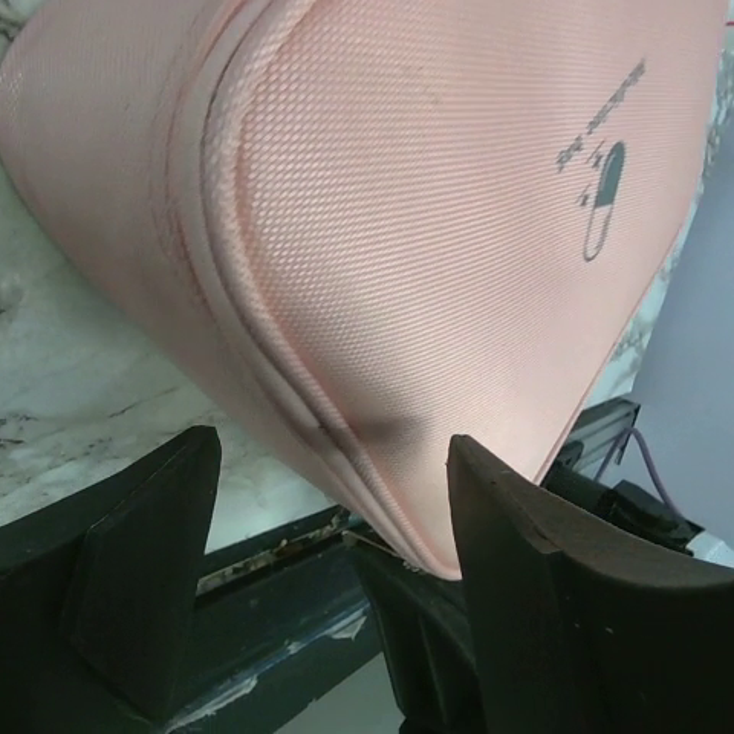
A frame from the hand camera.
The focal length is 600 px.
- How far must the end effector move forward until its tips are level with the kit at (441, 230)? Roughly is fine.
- 3 cm
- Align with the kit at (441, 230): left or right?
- Right
